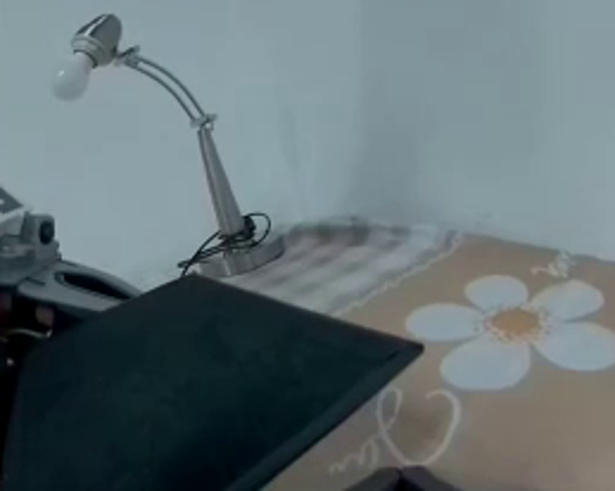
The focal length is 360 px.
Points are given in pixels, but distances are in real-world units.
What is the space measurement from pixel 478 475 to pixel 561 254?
305 millimetres

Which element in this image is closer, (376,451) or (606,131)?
(376,451)

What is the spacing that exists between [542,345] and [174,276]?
2.082ft

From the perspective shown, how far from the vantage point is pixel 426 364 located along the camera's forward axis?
9.19 inches

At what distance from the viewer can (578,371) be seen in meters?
0.173

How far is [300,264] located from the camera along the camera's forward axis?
1.799ft

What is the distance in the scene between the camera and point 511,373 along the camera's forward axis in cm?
19.4

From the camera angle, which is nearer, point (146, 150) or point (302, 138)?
point (302, 138)

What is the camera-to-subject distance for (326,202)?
2.339ft

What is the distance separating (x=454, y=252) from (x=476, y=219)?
62 mm

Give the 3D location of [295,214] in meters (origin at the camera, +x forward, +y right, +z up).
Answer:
(0.829, -0.028, 0.070)

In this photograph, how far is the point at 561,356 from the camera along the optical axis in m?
0.191

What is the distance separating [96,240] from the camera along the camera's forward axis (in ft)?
2.434

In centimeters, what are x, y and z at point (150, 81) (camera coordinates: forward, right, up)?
(76.8, -35.1, 35.7)

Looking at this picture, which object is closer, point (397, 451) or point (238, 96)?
point (397, 451)

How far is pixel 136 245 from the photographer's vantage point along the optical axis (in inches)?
30.76

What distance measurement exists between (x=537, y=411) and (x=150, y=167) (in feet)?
2.713
